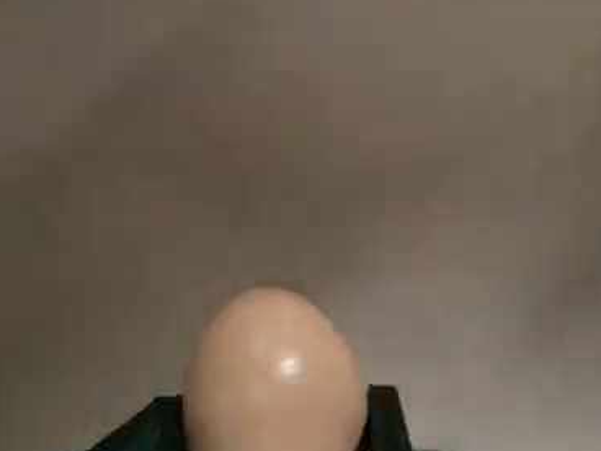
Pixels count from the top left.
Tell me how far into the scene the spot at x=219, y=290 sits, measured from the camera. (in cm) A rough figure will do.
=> 28 centimetres
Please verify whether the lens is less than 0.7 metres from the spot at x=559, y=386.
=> yes
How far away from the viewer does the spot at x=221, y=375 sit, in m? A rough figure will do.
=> 0.14 metres
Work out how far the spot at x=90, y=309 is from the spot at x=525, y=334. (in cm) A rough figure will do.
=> 22 centimetres
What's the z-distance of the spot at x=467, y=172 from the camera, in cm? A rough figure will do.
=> 30 centimetres
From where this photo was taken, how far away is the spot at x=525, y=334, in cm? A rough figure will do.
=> 33 centimetres
